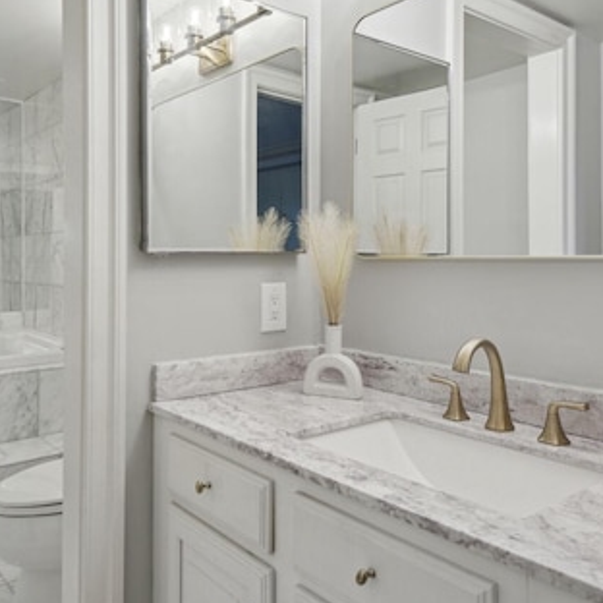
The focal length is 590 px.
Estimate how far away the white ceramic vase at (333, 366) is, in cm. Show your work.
Opposite edges: (333, 324), (333, 397)
Physical size ≈ 18.9 cm
Apparent size = 397 - 324 = 73 px
Depth = focal length · physical size / apparent size = 590 · 18.9 / 73 = 152.8 cm
